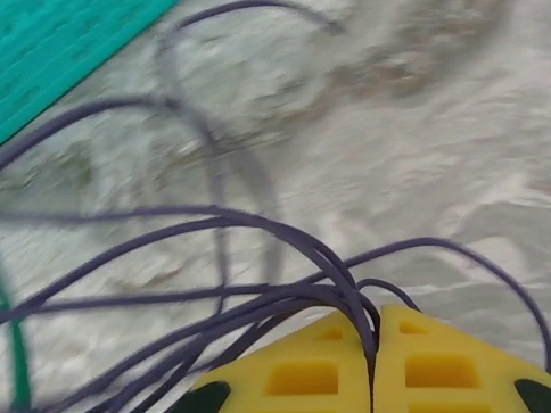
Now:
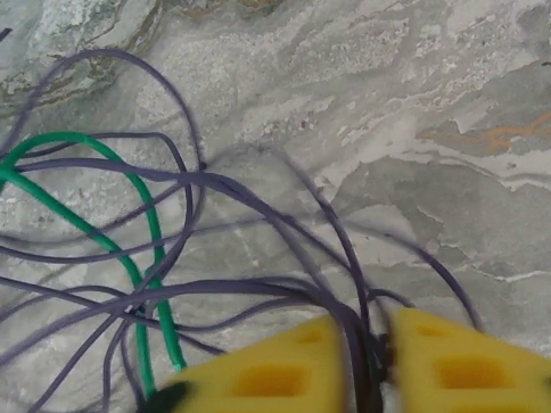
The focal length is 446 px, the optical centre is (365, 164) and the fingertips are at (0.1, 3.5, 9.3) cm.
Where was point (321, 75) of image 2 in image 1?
[452, 139]
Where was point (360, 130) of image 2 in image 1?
[481, 180]
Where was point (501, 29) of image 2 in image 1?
out of view
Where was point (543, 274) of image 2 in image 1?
out of view
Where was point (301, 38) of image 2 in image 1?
[436, 112]
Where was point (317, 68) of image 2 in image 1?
[448, 134]
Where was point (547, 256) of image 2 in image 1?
out of view
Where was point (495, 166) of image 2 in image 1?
out of view
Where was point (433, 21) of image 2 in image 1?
[537, 105]
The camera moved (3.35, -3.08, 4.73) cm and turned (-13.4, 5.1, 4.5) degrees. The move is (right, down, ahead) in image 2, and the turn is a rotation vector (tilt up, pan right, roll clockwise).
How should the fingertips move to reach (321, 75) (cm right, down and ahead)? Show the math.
Same point in image 1: (452, 139)
Lens distortion: small
Corrected for the turn = (452, 139) rotated by (13.4, -5.1, -4.5) degrees = (408, 27)
Disparity in x = 408 - 321 = 87 px
Pixels from centre = 408 - 365 = 43 px
Depth = (focal length × move right - pixels from centre × move ahead) / disparity = (446 × 3.35 - 43 × 4.73) / 87 = (1494.1 - 203.39) / 87 = 1290.71 / 87 = 14.8 cm
Right of the camera = (x - centre x) × depth / focal length = (321 - 365) × 14.8 / 446 = -1.5 cm
Down from the camera = (y - centre y) × depth / focal length = (75 - 164) × 14.8 / 446 = -3.0 cm
From the fingertips = (right, down, depth) - fingertips = (-1.5, -3.0, 14.8) - (0.1, 3.5, 9.3) = (-1.6, -6.5, 5.5) cm
Is that point where the fingertips would close? no
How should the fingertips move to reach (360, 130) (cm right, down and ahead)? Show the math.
Same point in image 1: (481, 180)
Lens distortion: small
Corrected for the turn = (481, 180) rotated by (13.4, -5.1, -4.5) degrees = (438, 68)
Disparity in x = 438 - 360 = 78 px
Pixels from centre = 438 - 365 = 73 px
Depth = (focal length × move right - pixels from centre × move ahead) / disparity = (446 × 3.35 - 73 × 4.73) / 78 = (1494.1 - 345.29) / 78 = 1148.81 / 78 = 14.7 cm
Right of the camera = (x - centre x) × depth / focal length = (360 - 365) × 14.7 / 446 = -0.2 cm
Down from the camera = (y - centre y) × depth / focal length = (130 - 164) × 14.7 / 446 = -1.1 cm
From the fingertips = (right, down, depth) - fingertips = (-0.2, -1.1, 14.7) - (0.1, 3.5, 9.3) = (-0.3, -4.6, 5.4) cm
Is that point where the fingertips would close? no
